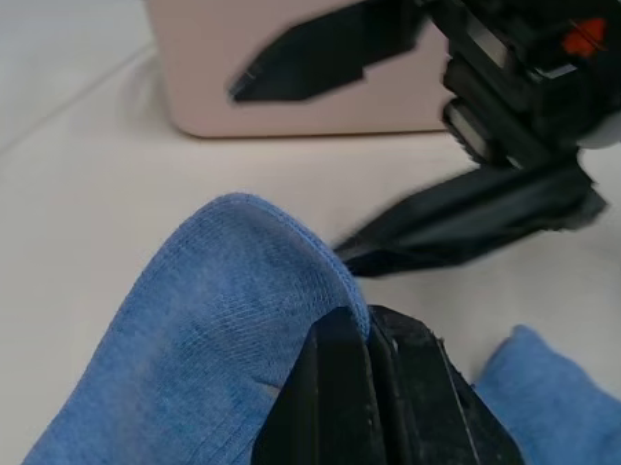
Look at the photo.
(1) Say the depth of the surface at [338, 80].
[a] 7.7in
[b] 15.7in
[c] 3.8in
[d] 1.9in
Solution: [a] 7.7in
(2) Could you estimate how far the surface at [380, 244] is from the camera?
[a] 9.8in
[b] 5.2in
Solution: [b] 5.2in
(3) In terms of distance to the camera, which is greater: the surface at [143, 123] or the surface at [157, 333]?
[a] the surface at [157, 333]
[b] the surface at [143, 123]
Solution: [b] the surface at [143, 123]
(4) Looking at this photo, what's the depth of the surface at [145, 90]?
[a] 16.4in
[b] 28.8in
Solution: [a] 16.4in
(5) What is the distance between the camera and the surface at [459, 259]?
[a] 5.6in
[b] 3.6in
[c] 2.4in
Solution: [a] 5.6in
